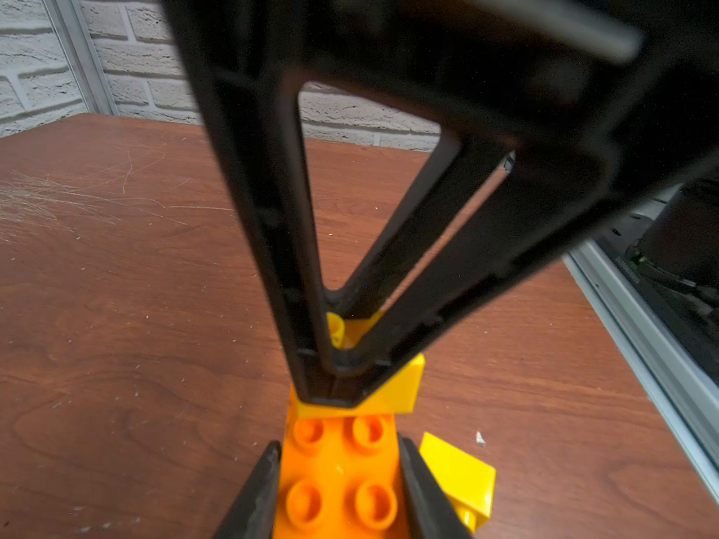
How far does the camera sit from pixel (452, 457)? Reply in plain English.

I'd estimate 129 mm.

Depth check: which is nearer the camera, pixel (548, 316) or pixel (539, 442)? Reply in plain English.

It's pixel (539, 442).

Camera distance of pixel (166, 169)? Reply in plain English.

Maybe 353 mm.

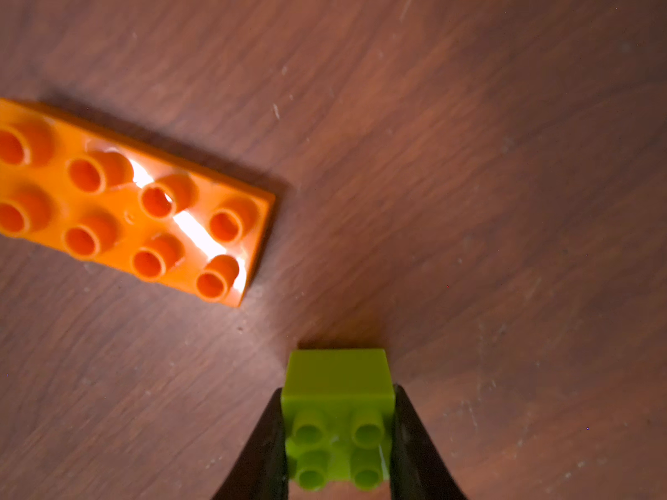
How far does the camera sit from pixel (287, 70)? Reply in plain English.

I'd estimate 72 mm.

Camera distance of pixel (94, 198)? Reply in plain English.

Maybe 76 mm.

